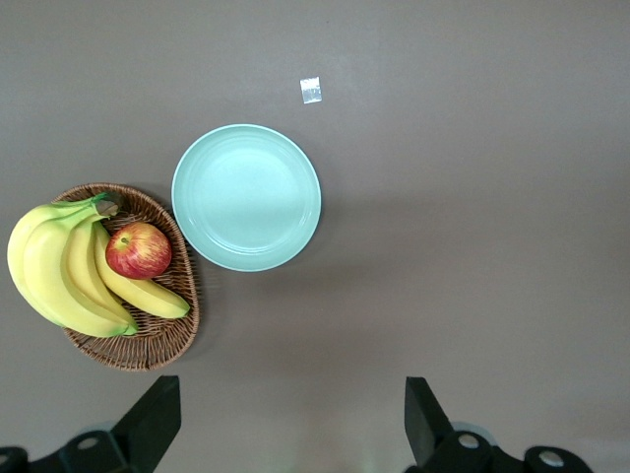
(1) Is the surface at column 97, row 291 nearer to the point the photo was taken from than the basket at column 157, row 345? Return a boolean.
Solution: true
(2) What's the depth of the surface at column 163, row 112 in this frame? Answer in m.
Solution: approx. 0.500 metres
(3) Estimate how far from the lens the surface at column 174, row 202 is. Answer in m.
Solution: approx. 0.508 metres
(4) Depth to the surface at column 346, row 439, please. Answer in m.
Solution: approx. 0.646 metres
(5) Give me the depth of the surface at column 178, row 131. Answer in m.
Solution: approx. 0.507 metres
